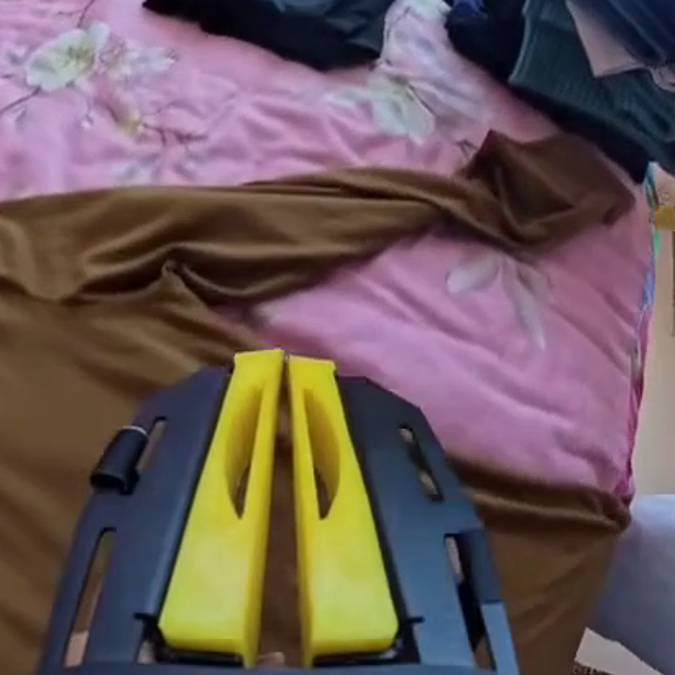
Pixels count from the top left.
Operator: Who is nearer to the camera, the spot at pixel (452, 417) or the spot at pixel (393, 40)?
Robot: The spot at pixel (452, 417).
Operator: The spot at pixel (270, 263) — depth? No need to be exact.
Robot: 296 millimeters.
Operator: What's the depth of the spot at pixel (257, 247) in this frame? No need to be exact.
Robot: 297 millimeters.
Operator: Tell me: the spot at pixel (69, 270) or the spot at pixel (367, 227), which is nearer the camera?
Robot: The spot at pixel (69, 270).
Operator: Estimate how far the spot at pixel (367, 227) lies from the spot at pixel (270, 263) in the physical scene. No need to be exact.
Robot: 77 millimeters.
